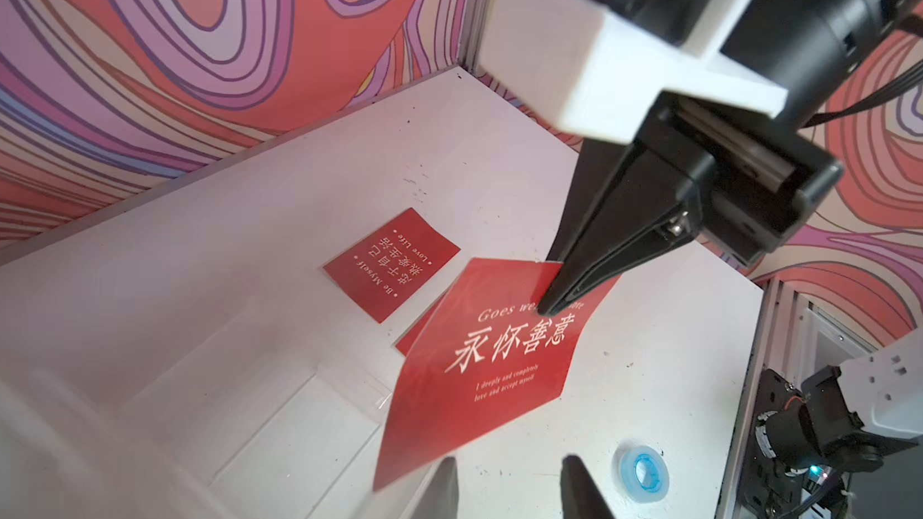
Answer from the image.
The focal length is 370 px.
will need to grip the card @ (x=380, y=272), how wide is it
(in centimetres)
9.4
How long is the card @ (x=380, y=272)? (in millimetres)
139
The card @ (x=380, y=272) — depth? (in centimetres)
46.1
